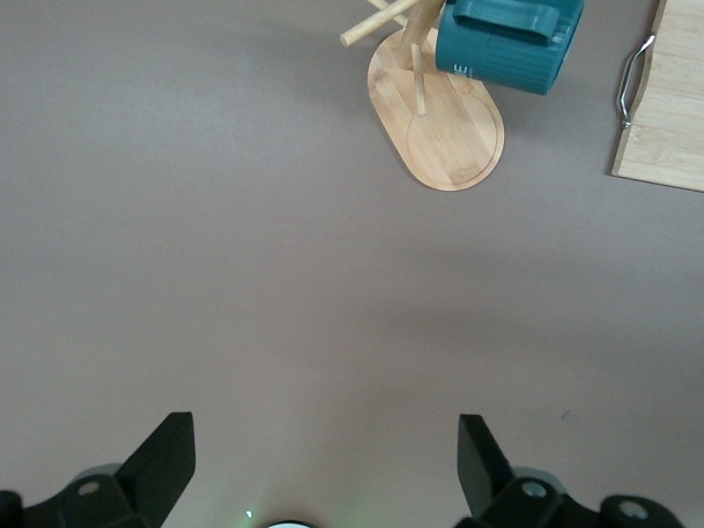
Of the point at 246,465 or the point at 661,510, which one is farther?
the point at 246,465

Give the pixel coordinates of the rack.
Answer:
(443,134)

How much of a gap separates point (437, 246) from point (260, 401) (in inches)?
13.68

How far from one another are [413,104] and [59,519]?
1.866ft

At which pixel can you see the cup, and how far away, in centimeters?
[505,37], 33.7 centimeters

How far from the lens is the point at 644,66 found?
574mm

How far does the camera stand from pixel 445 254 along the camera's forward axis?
0.628 meters

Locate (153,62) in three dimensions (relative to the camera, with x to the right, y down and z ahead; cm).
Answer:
(-25.7, -26.0, 58.1)

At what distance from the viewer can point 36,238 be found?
2.039 ft

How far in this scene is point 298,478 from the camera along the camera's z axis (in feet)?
2.278

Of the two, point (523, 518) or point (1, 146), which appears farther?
point (1, 146)

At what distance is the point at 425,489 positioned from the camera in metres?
0.698

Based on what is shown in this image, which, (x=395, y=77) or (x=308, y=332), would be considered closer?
(x=395, y=77)

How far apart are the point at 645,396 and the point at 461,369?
287 mm

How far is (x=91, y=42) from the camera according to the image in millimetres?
576

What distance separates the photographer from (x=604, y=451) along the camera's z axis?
26.99 inches

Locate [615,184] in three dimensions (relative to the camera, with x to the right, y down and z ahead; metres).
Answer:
(0.361, -0.109, 0.610)

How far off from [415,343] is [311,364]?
0.510ft

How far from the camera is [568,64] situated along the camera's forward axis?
0.581m
